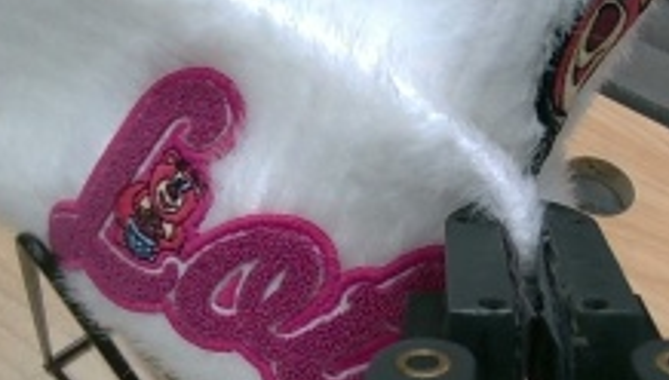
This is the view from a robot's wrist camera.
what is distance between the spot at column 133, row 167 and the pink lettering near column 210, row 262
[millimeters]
Approx. 22 millimeters
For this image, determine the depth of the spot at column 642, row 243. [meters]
Approx. 0.360 meters
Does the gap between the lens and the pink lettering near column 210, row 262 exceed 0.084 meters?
Yes
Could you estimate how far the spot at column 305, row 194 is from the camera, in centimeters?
Approx. 10.8 centimeters
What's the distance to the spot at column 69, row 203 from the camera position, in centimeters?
Approx. 14.2 centimeters
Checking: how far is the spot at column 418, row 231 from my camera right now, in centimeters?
Approx. 10.3 centimeters
